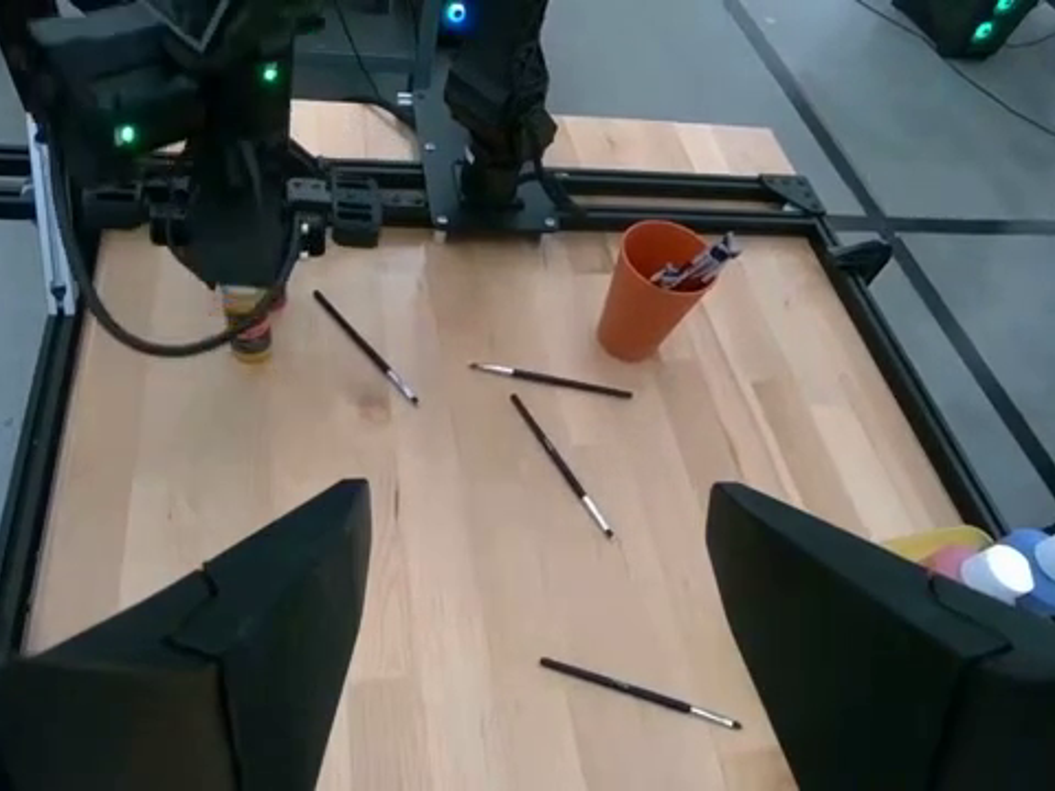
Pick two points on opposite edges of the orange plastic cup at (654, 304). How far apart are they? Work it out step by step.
Actual size ≈ 11.9 cm
Opposite edges: (639, 360), (677, 224)
Size in pixels = √((677 - 639)² + (360 - 224)²) = 141 px
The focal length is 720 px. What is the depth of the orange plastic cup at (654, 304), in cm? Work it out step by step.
Distance = focal length × actual size / size in pixels = 720 × 11.9 / 141 = 60.8 cm
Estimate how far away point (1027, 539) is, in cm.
43.2
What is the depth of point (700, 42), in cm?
274.0
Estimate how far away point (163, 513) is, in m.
0.493
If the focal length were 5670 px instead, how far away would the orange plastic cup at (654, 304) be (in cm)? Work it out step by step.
Distance = focal length × actual size / size in pixels = 5670 × 11.9 / 141 = 478.5 cm
